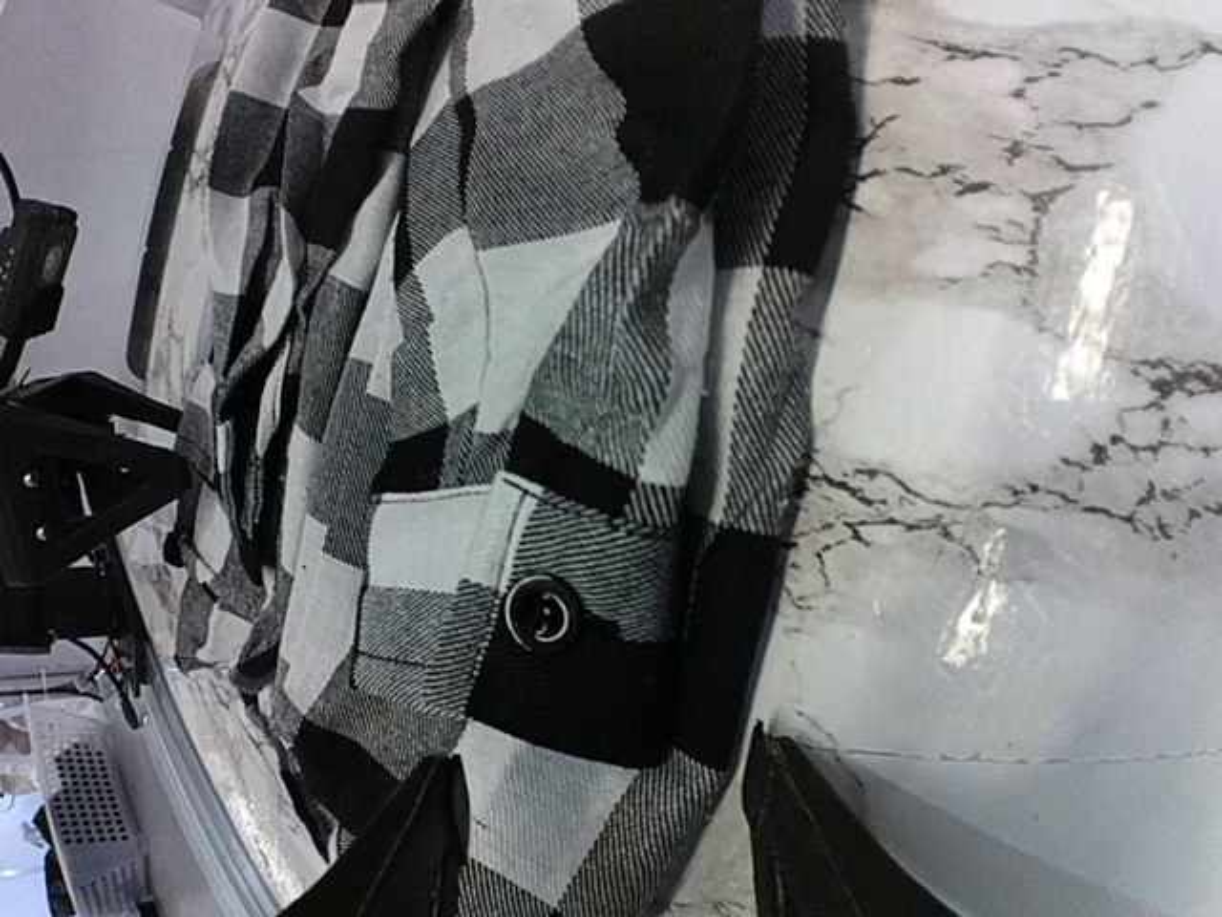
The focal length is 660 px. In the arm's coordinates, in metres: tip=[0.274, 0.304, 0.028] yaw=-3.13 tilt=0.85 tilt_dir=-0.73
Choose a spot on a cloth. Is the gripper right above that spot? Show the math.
Cloth: pixel (493, 438)
Where the gripper would land: (615, 781)
Error right in the image ≈ -0.021 m
Error up in the image ≈ 0.056 m
Image right, in the arm's axes = (cos(yaw), sin(yaw)) = (cos(-3.13), sin(-3.13)) = (-1.000, -0.012)
Image up, in the arm's axes = (-sin(yaw), cos(yaw)) = (0.012, -1.000)
Move = error right × image right + error up × image up = -0.021 × (-1.000, -0.012) + 0.056 × (0.012, -1.000) = (0.022, -0.056) m
New position = tip + move = (0.274, 0.304) + (0.022, -0.056) = (0.296, 0.248) m
Length of the move = √(0.022² + (-0.056)²) = 0.060 m
Lined up (within 0.02 m)? 0.060 ≥ 0.02, so no
